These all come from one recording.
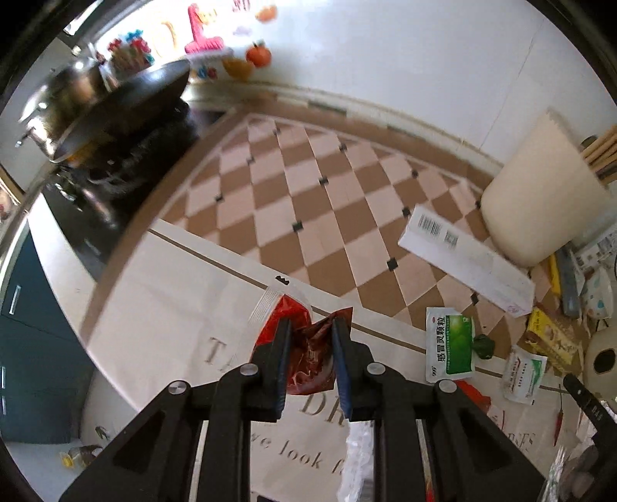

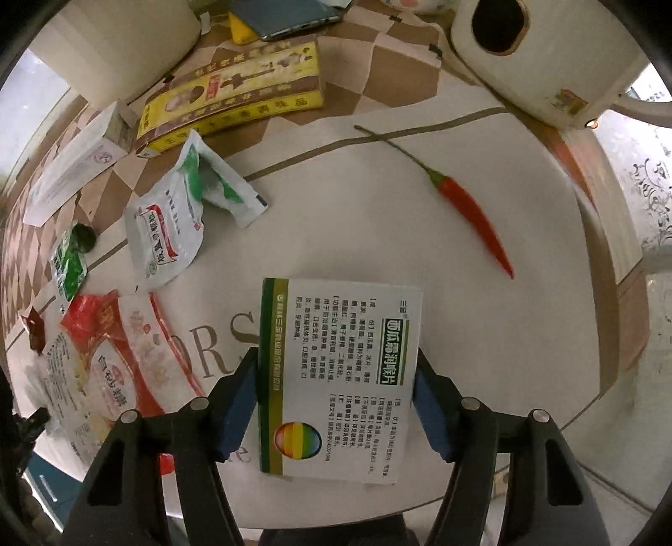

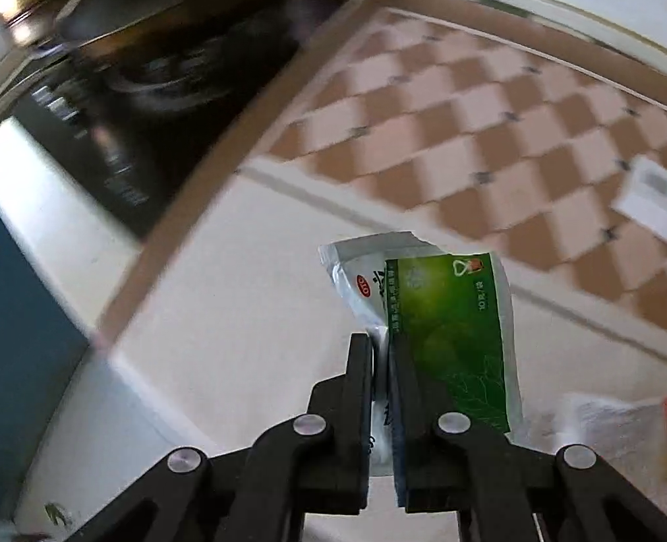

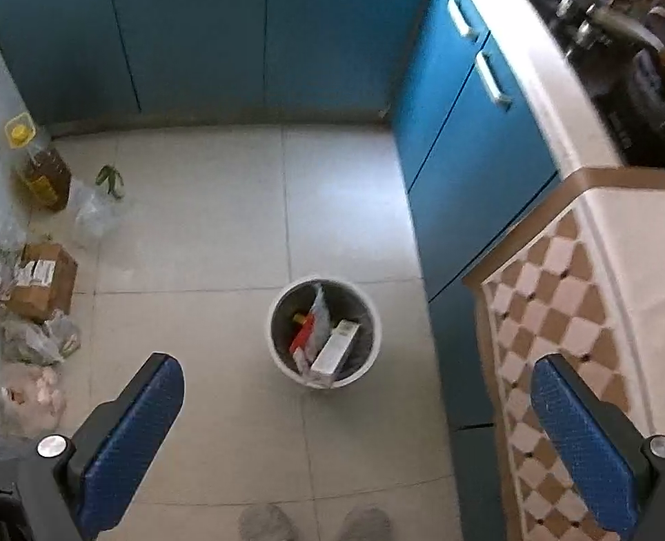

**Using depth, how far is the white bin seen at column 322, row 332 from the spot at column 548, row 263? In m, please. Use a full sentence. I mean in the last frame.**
A string stretched from the white bin seen at column 322, row 332 to the spot at column 548, row 263 would measure 0.507 m.

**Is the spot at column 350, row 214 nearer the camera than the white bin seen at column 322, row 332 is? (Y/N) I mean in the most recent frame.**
N

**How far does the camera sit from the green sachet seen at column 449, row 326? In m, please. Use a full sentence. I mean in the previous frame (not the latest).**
Relative to the camera, the green sachet seen at column 449, row 326 sits at a depth of 0.125 m.

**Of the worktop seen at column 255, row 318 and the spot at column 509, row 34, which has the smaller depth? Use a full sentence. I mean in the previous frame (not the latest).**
Between the worktop seen at column 255, row 318 and the spot at column 509, row 34, the lens is nearest to the worktop seen at column 255, row 318.

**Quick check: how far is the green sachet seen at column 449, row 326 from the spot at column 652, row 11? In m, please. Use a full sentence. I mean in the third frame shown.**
As the crow flies, the green sachet seen at column 449, row 326 to the spot at column 652, row 11 is 0.461 m.

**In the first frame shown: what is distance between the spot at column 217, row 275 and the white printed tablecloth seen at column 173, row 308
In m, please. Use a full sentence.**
The spot at column 217, row 275 and the white printed tablecloth seen at column 173, row 308 are 0.073 m apart.

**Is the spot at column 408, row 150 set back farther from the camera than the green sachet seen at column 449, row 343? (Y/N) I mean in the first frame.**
Y

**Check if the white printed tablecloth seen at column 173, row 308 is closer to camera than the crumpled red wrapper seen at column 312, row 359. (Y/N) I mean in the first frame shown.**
N

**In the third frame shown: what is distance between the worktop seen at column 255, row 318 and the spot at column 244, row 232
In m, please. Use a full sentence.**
The direct distance between the worktop seen at column 255, row 318 and the spot at column 244, row 232 works out to 0.081 m.

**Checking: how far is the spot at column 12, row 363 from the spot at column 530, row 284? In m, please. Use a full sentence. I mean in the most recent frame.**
The spot at column 12, row 363 and the spot at column 530, row 284 are 1.260 m apart.

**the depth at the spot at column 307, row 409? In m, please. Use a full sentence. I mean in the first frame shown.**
The spot at column 307, row 409 has a depth from the camera of 0.205 m.

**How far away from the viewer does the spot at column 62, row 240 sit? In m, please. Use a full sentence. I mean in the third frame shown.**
The picture puts the spot at column 62, row 240 at a depth of 0.396 m.

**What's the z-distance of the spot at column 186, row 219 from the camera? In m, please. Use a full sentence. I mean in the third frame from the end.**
The spot at column 186, row 219 lies at roughly 0.121 m from the camera.

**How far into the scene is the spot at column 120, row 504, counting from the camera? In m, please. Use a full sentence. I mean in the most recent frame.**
By my estimate, the spot at column 120, row 504 is 0.079 m from the camera.

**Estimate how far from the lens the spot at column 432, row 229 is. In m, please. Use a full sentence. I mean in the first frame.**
The distance from the camera to the spot at column 432, row 229 is 0.284 m.

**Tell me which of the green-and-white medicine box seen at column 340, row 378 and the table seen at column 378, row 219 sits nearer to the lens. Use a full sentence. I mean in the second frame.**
Between the green-and-white medicine box seen at column 340, row 378 and the table seen at column 378, row 219, the one closer to the camera is the green-and-white medicine box.

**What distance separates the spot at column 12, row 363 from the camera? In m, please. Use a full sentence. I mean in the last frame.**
The spot at column 12, row 363 appears at a camera distance of 0.910 m.

